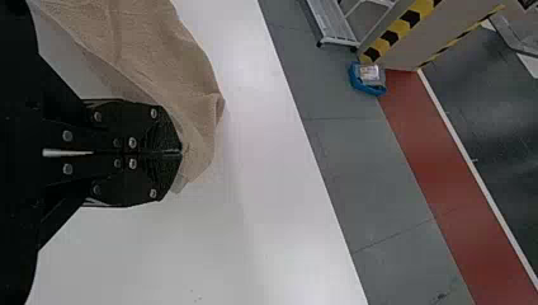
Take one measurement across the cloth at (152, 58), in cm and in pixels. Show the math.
Real span ≈ 15.8 cm
Opposite edges: (112, 90), (187, 32)
Span in the image = √((187 − 112)² + (90 − 32)²) = 95 px
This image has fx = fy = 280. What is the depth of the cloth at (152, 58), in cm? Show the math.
Distance from the camera = focal length × real span / span in the image = 280 × 15.8 / 95 = 46.6 cm
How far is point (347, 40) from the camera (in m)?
2.236
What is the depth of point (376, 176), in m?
1.824
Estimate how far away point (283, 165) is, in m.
0.503
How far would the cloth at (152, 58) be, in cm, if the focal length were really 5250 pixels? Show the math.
Distance from the camera = focal length × real span / span in the image = 5250 × 15.8 / 95 = 873.2 cm
